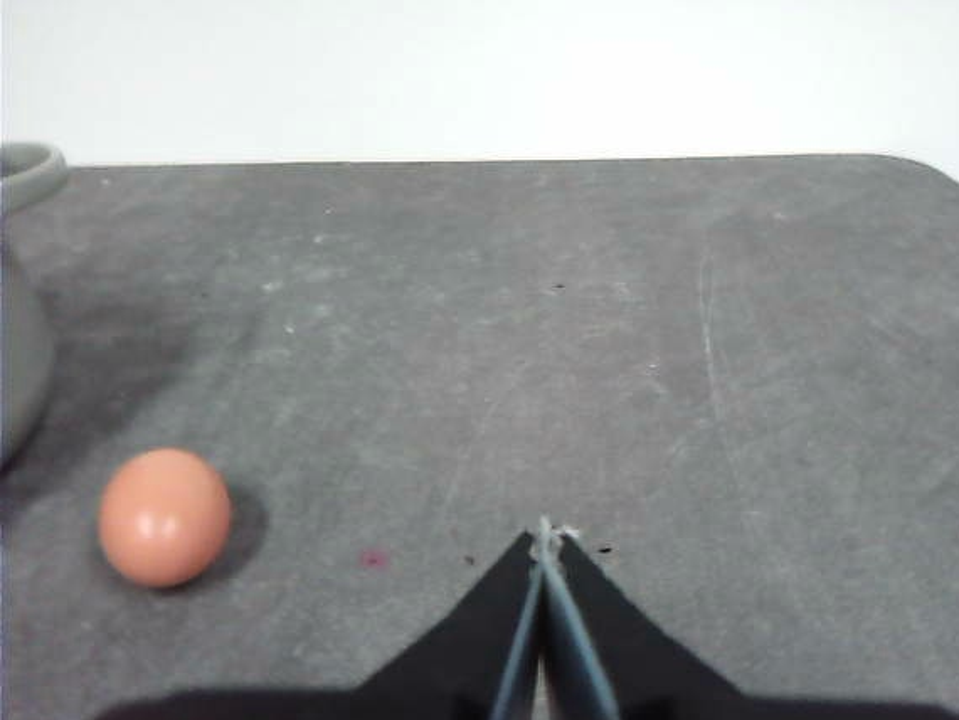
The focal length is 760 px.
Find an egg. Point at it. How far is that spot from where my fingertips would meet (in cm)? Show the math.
Where the fingertips would meet: at (551, 547), depth ≈ 13.4 cm
Egg: at (165, 505), depth ≈ 26.5 cm
Ahead = object depth - fingertip depth = 26.5 - 13.4 = 13.1 cm
Right of the fingertips ≈ -13.4 cm
Down from the fingertips ≈ 1.0 cm
Distance = √(ahead² + right² + down²) = √(13.1² + (-13.4)² + 1.0²) = 18.8 cm
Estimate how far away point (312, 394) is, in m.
0.386
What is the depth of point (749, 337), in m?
0.439
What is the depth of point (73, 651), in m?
0.255
